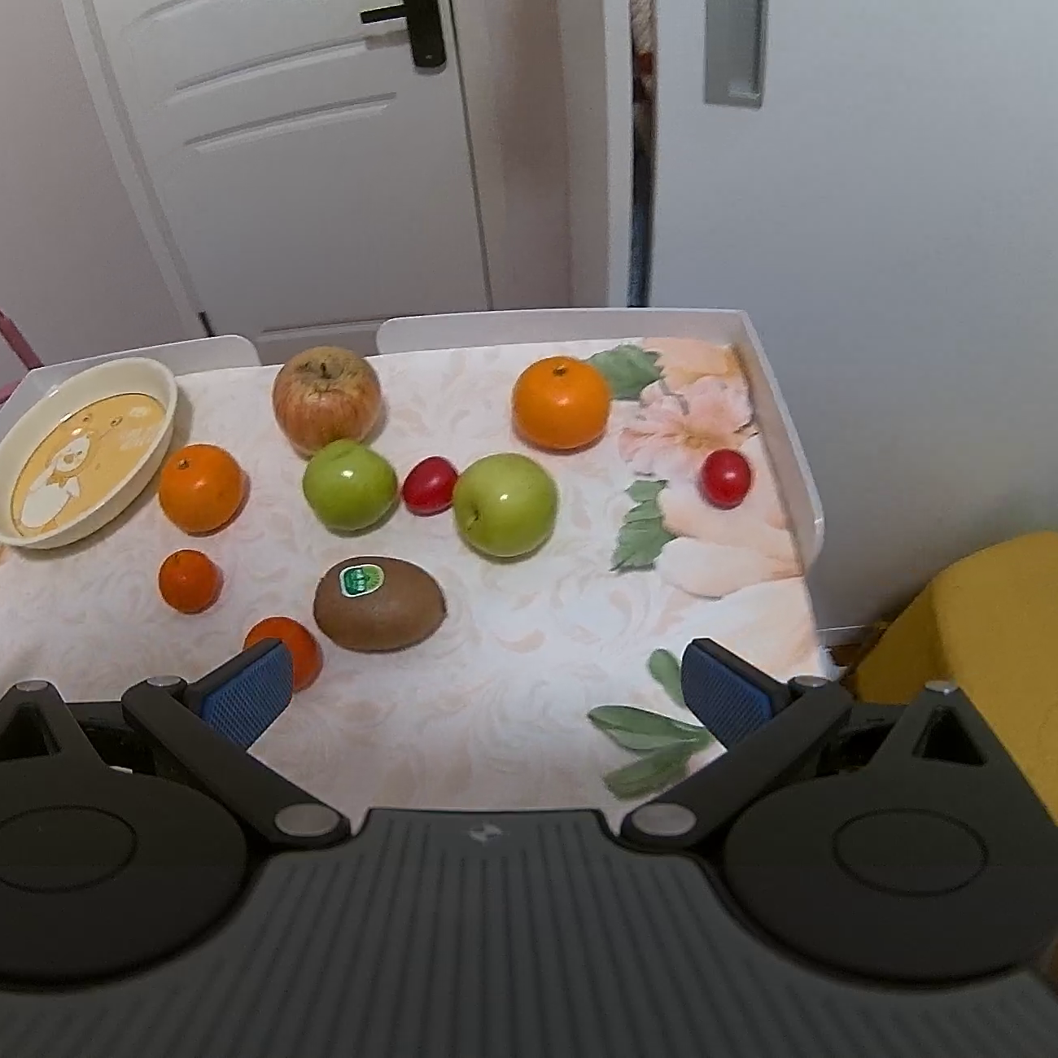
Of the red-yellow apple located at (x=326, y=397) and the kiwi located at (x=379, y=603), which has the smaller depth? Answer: kiwi
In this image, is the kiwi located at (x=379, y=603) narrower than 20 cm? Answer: Yes
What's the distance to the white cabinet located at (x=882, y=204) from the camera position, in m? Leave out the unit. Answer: 0.382
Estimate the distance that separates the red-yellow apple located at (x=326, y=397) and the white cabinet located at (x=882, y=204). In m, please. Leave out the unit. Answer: 0.467
